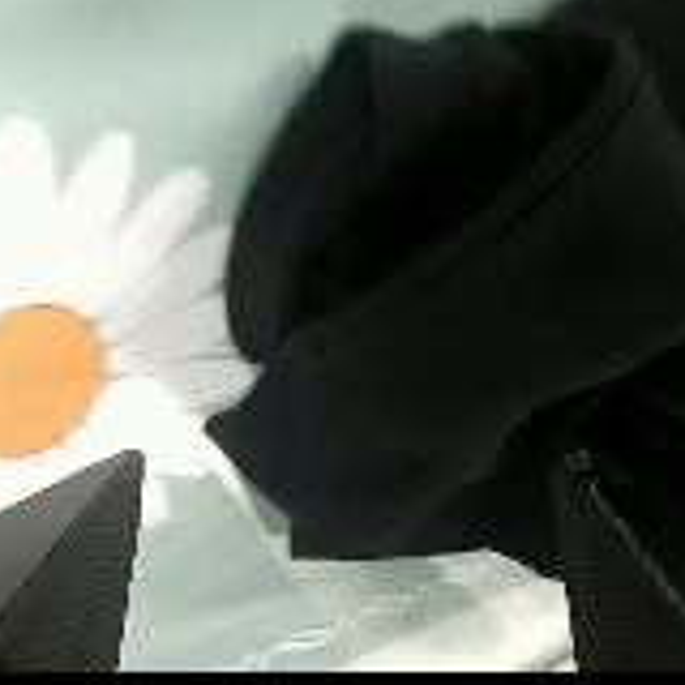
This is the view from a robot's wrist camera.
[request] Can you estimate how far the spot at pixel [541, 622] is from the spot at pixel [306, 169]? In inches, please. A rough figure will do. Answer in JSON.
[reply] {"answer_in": 9}
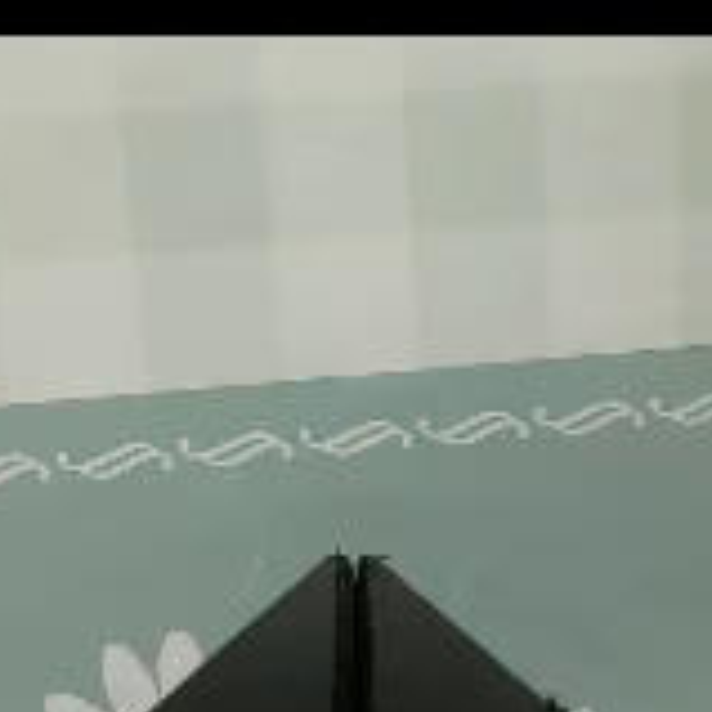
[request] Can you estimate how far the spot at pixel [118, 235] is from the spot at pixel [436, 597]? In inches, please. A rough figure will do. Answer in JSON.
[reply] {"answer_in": 6}
